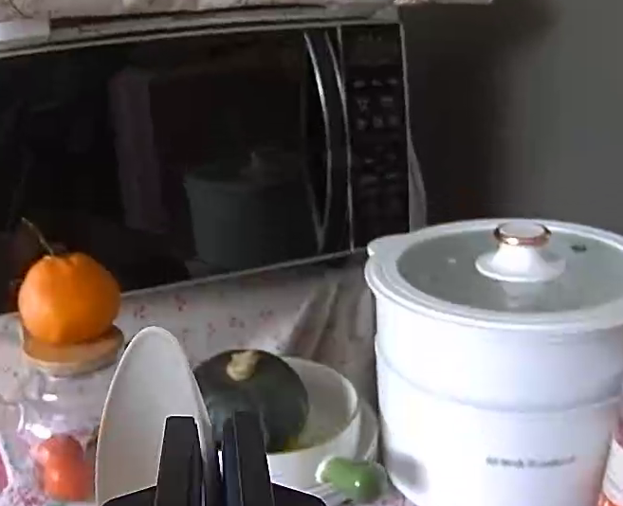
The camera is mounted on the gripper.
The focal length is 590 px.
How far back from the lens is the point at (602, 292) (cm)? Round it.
47 cm
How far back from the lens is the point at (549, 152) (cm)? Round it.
81 cm
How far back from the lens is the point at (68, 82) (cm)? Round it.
59 cm
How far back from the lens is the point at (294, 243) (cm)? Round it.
74 cm
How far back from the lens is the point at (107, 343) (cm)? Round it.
54 cm
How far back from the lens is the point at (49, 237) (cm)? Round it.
62 cm
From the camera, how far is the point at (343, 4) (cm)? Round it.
68 cm
